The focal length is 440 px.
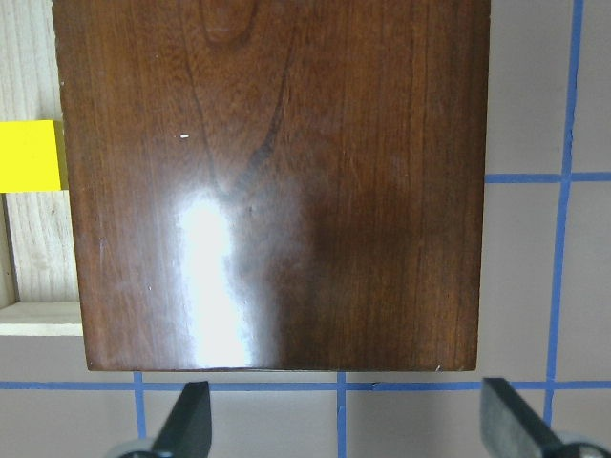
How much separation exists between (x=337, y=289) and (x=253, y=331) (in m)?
0.06

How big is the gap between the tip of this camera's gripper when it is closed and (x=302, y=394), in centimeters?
38.5

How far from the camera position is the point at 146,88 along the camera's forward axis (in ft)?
0.87

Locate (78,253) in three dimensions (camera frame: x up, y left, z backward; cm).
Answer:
(-1.4, 14.7, -28.3)

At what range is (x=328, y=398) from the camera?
0.52 metres

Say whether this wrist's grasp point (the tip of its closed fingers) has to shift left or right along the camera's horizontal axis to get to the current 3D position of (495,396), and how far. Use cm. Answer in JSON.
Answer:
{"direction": "right", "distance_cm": 4.4}

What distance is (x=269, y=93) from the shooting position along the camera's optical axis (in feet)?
0.87

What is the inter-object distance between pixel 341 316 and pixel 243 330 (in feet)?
0.21

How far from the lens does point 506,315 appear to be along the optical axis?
0.50 m

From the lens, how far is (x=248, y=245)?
279mm

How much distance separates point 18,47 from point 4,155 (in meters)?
0.10

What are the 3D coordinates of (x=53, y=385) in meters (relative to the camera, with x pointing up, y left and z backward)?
(-0.186, 0.306, -0.532)

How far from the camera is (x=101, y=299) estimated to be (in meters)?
0.29

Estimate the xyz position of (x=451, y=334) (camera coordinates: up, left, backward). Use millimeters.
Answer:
(-66, -92, -284)

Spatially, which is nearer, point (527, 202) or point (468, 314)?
point (468, 314)

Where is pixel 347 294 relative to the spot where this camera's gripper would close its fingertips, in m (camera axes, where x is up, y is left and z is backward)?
(0.017, -0.012, -0.122)

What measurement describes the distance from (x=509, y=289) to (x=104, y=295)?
414 millimetres

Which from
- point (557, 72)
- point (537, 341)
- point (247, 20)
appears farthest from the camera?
point (537, 341)

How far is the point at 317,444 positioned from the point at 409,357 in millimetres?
302

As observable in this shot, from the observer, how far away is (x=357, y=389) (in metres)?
0.52

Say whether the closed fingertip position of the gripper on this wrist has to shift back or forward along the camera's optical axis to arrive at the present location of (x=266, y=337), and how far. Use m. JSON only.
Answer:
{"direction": "forward", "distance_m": 0.128}

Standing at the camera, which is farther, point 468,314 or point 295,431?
point 295,431

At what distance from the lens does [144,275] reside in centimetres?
28.4

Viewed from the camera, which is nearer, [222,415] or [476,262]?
[476,262]

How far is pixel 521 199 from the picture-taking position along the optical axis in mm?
479

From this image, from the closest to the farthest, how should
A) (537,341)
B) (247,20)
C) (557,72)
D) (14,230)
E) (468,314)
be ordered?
(247,20)
(468,314)
(14,230)
(557,72)
(537,341)

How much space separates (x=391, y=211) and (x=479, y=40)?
11.0cm
